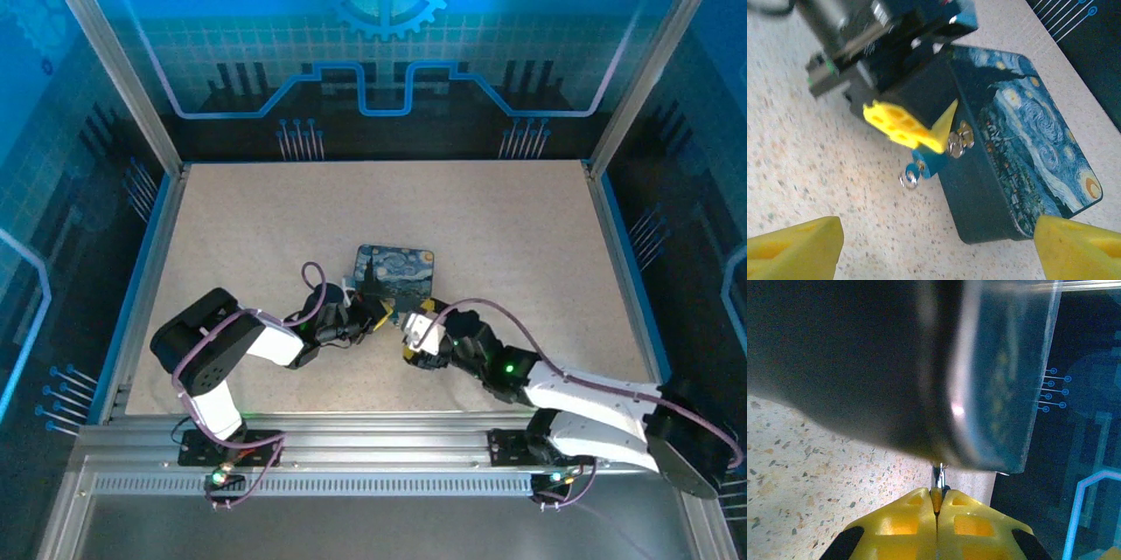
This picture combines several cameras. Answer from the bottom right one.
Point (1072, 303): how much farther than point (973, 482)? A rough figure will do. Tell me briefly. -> The gap is 0.27 metres.
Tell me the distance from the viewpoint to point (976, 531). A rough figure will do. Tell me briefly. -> Roughly 0.07 metres.
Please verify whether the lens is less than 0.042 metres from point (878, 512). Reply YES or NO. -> NO
